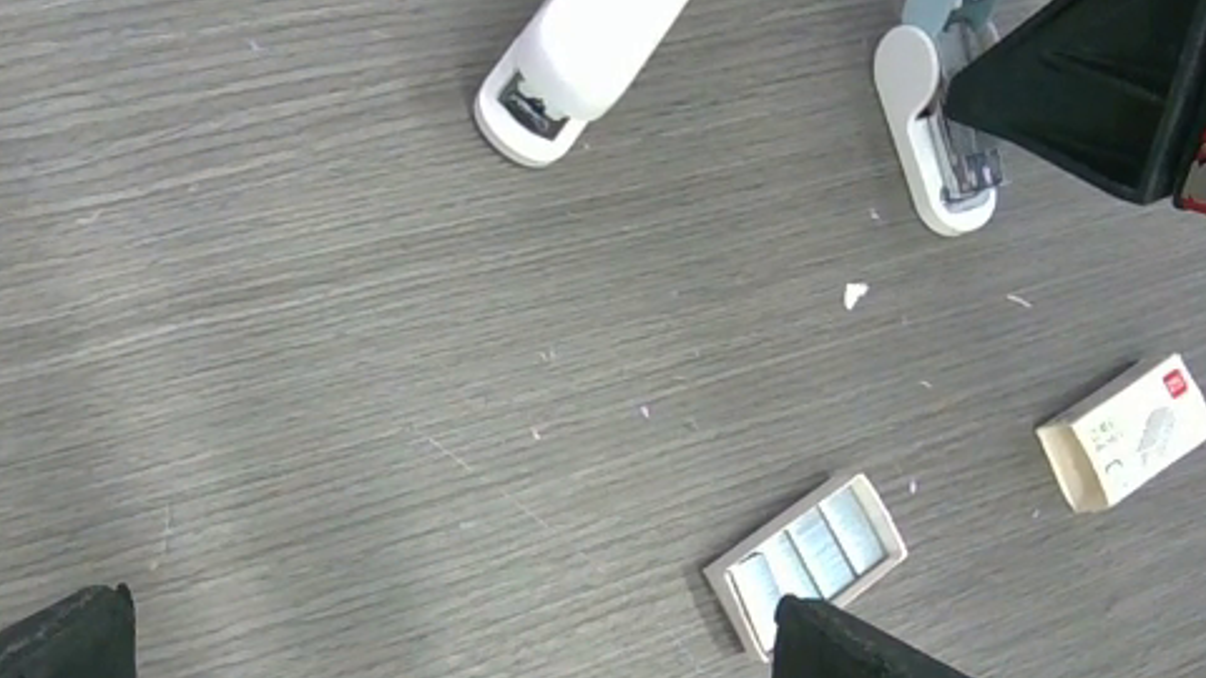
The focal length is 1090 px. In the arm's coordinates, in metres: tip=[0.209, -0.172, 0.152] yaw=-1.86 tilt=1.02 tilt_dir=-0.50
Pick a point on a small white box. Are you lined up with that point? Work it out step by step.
Small white box: at (1116, 440)
Going straight down, the gripper lands at: (291, 614)
Gap right in the image ~ 0.261 m
Gap up in the image ~ 0.055 m
Image right, in the arm's axes = (cos(yaw), sin(yaw)) = (cos(-1.86), sin(-1.86)) = (-0.285, -0.958)
Image up, in the arm's axes = (-sin(yaw), cos(yaw)) = (0.958, -0.285)
Move = gap right * image right + gap up * image up = 0.261 * (-0.285, -0.958) + 0.055 * (0.958, -0.285) = (-0.022, -0.266) m
Goal = tip + move = (0.209, -0.172) + (-0.022, -0.266) = (0.187, -0.438) m
Length of the move = sqrt((-0.022)**2 + (-0.266)**2) = 0.267 m
Lined up (within 0.02 m)? 0.267 >= 0.02, so no
